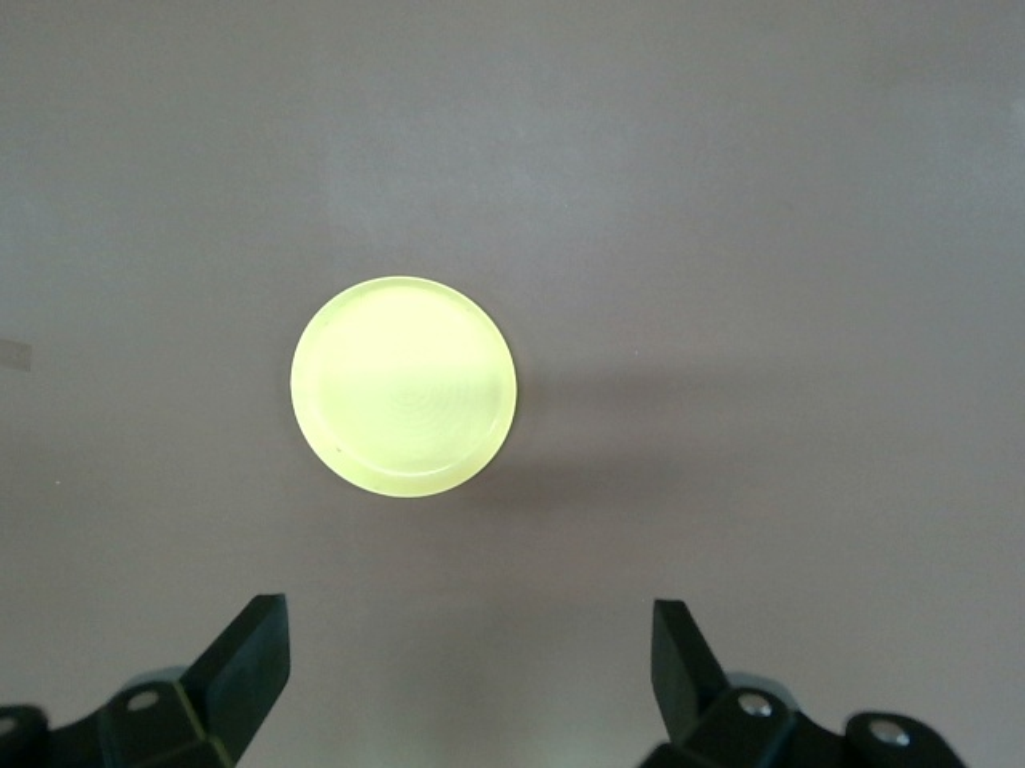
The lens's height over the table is 51.7 cm.
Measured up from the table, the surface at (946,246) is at 0.0 cm.
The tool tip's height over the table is 36.6 cm.
